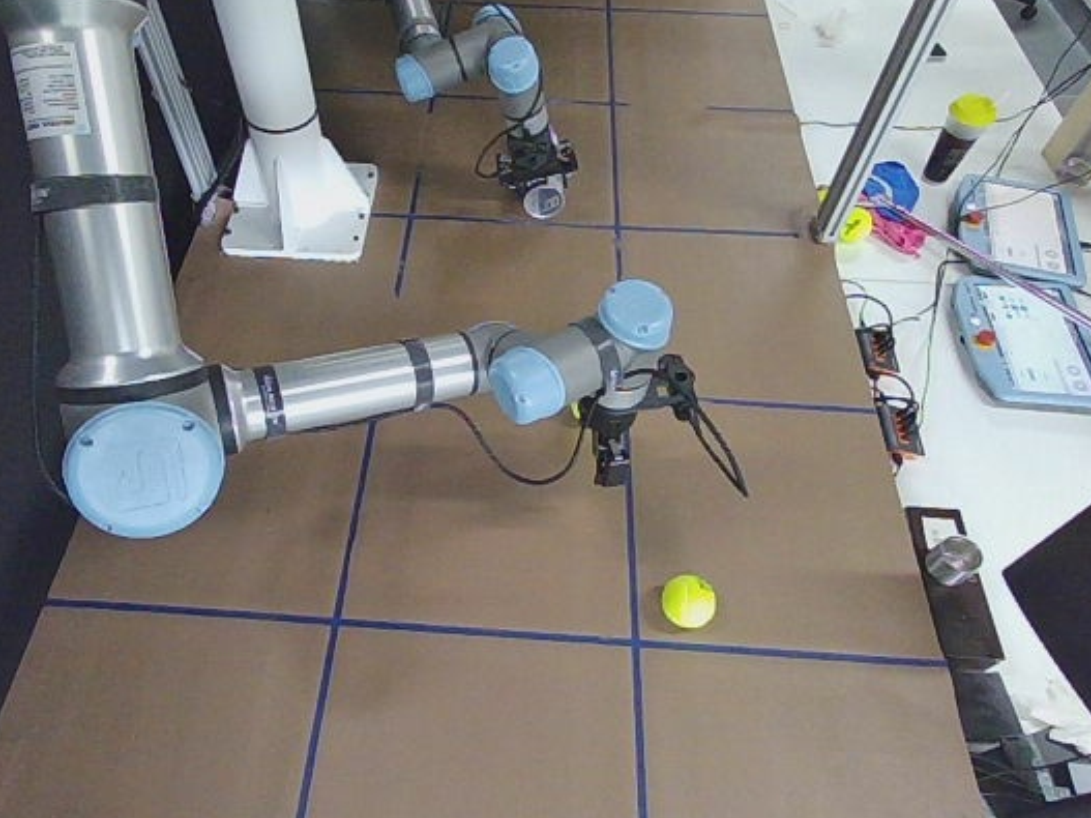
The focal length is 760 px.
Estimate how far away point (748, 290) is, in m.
1.371
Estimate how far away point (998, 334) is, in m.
1.395
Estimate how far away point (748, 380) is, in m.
1.254
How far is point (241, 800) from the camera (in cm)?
89.9
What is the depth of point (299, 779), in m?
0.912
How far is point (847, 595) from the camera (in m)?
1.044
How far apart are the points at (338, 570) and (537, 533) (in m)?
0.284
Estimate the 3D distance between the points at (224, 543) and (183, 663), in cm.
17.2
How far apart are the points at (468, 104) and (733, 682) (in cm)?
129.5
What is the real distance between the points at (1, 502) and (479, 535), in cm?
67.0
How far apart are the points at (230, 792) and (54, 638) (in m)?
0.322
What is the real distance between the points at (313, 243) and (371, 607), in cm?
70.6
